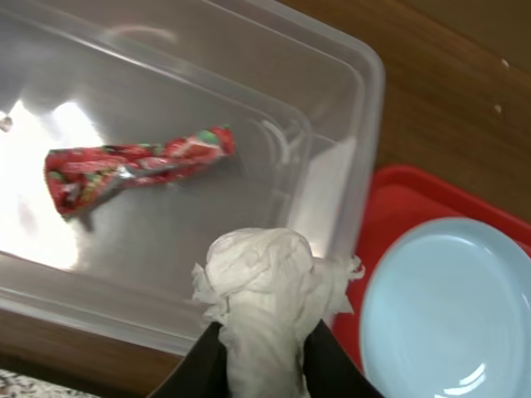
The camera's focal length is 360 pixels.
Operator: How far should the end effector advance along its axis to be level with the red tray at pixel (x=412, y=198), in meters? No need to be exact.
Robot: The red tray at pixel (x=412, y=198) is 0.21 m ahead.
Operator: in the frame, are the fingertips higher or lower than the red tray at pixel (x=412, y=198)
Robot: In the frame, the fingertips appear lower than the red tray at pixel (x=412, y=198).
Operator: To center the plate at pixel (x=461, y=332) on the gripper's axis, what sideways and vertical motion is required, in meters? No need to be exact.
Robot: The in-plane displacement from the gripper axis to the plate at pixel (x=461, y=332) amounts to 0.16 m to the right and 0.16 m down.
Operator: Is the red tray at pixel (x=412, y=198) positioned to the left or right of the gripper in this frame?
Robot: Hmm, right.
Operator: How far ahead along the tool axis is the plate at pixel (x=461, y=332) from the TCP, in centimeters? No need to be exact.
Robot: About 15 cm along the axis.
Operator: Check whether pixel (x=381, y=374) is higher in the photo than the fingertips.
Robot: No.
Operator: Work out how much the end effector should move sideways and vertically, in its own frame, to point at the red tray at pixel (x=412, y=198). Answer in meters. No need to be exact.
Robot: The sideways and vertical offset from the gripper's axis to the red tray at pixel (x=412, y=198) is 0.12 m to the right and 0.06 m down.
